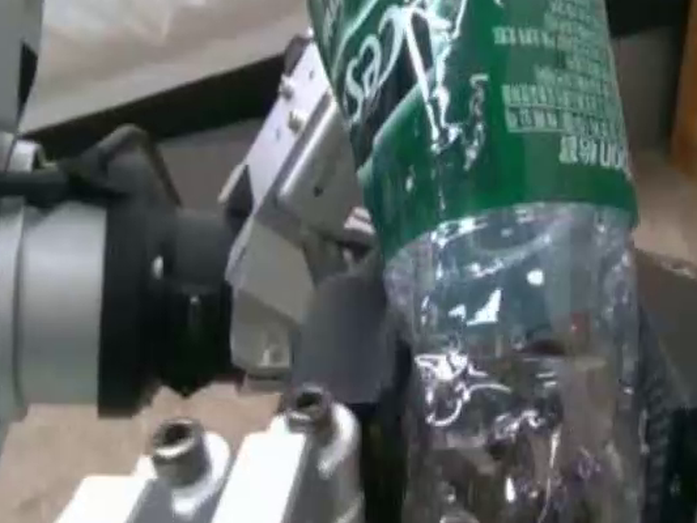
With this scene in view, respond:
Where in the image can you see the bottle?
[471, 109]

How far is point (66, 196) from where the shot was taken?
242mm

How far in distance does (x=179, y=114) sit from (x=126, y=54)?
3.39 inches

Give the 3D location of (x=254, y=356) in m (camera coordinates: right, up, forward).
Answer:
(-0.035, -0.027, 0.253)

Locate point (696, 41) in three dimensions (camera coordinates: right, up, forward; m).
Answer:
(0.541, 0.260, 0.935)

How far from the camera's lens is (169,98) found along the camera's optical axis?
835 millimetres

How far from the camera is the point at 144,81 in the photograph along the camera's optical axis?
2.652 feet

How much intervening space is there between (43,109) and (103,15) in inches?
4.67

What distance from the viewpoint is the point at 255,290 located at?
0.24 m

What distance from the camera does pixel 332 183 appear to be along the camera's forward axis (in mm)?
236

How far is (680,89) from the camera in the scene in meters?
0.97

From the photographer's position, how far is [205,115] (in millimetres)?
857

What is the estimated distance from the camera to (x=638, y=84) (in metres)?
0.96

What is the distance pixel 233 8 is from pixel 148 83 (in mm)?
125
